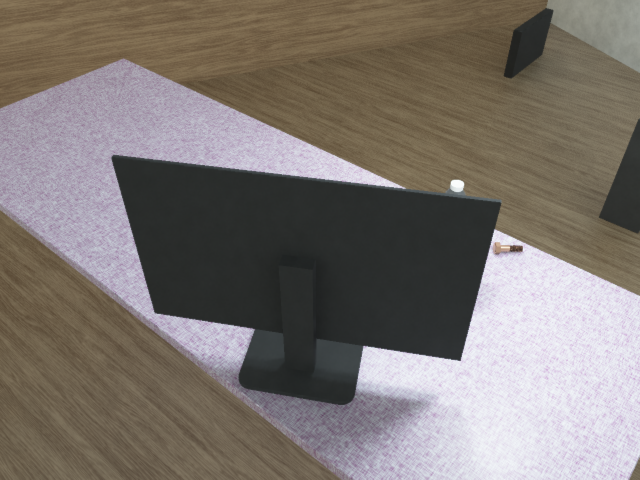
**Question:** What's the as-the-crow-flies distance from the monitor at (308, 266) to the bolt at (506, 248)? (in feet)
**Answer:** 2.0

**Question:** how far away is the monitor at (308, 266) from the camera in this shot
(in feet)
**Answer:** 3.1

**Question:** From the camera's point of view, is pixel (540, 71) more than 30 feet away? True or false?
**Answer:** false

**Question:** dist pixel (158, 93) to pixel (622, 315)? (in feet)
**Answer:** 4.9

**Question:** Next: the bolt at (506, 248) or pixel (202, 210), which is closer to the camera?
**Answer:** pixel (202, 210)

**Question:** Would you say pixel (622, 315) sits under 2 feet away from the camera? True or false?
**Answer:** false

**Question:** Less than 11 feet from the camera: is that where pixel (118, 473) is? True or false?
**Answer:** true

